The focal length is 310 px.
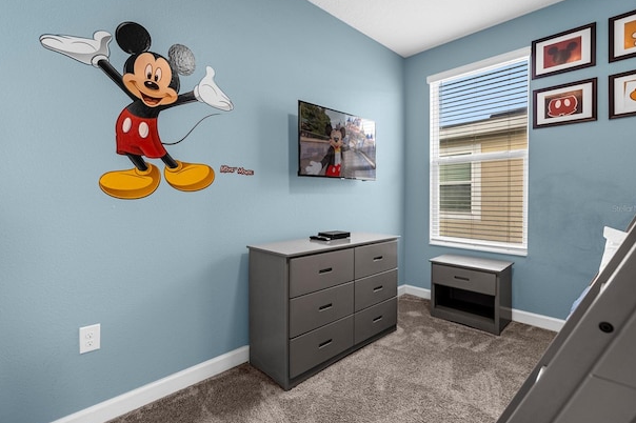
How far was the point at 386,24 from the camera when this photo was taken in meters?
2.78

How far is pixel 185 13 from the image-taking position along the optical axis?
1.76 meters

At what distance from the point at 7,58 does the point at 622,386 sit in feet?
7.01

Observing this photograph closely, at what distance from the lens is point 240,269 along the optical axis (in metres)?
2.05

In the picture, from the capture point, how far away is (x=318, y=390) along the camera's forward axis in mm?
1761

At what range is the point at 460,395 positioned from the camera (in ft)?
5.68

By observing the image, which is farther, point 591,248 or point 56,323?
point 591,248

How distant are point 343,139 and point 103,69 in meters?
1.67

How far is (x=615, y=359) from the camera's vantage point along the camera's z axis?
0.48 metres

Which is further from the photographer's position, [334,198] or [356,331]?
[334,198]

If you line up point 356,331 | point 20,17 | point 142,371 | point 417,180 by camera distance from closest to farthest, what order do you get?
point 20,17 → point 142,371 → point 356,331 → point 417,180

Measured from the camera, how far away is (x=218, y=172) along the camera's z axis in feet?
6.32

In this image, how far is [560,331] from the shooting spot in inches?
27.1

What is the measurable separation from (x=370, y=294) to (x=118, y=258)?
162 centimetres

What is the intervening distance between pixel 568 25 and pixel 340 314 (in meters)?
2.84

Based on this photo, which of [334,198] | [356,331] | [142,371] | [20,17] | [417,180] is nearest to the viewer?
[20,17]

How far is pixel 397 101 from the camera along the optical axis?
3.39m

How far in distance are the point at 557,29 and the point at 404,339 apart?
2.75 meters

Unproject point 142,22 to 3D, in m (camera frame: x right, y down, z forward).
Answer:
(-0.93, -1.00, 1.62)

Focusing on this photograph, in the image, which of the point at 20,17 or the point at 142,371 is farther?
the point at 142,371

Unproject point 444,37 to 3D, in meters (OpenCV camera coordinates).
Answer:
(1.24, -1.70, 3.03)

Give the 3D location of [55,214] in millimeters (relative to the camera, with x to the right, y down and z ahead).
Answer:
(-1205, 13, 1394)

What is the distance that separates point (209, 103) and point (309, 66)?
3.16 ft
